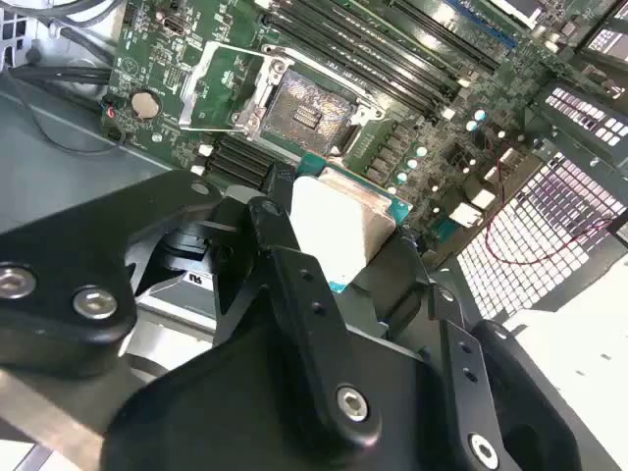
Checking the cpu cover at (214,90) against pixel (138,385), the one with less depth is pixel (138,385).
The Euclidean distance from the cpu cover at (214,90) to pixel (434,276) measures 23.1 centimetres.
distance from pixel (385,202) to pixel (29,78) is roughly 30.5 centimetres
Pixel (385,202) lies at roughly 14.3 centimetres from the camera.
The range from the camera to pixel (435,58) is 27.3 centimetres.
